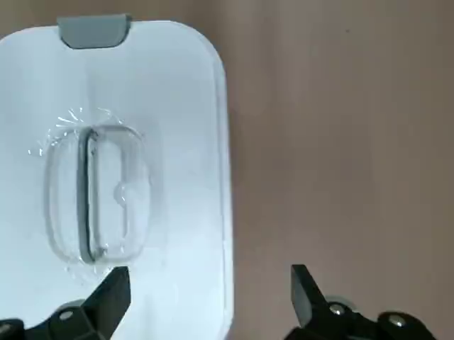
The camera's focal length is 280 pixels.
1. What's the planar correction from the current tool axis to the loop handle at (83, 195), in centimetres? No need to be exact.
left: 12, then up: 2
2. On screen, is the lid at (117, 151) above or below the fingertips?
Above.
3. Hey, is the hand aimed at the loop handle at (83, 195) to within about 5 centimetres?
No.
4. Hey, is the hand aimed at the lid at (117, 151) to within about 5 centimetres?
No.
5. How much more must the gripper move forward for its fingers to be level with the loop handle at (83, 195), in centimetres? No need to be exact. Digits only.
9
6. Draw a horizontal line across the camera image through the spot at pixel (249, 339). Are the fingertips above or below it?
Above.
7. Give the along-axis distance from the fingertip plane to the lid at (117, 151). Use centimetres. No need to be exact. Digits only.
11
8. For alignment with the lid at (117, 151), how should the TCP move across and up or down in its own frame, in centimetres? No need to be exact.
left: 10, then up: 6
